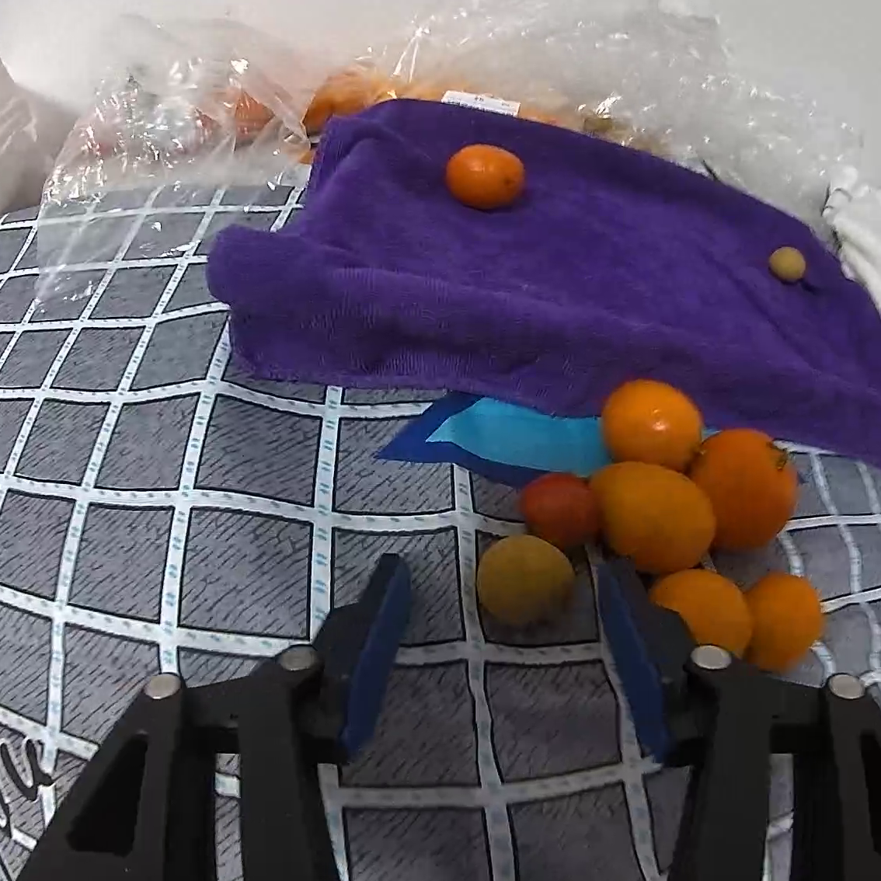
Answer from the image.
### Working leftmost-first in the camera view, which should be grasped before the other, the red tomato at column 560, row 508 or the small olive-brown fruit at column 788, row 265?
the red tomato

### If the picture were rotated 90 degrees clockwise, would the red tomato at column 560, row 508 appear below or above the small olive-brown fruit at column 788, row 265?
above

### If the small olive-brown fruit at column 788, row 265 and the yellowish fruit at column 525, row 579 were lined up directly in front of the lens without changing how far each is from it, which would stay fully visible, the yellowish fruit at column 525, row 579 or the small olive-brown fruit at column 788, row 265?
the yellowish fruit

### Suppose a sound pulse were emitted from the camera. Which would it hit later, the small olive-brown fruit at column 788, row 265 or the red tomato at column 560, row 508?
the small olive-brown fruit

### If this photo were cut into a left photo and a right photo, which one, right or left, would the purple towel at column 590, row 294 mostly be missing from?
left

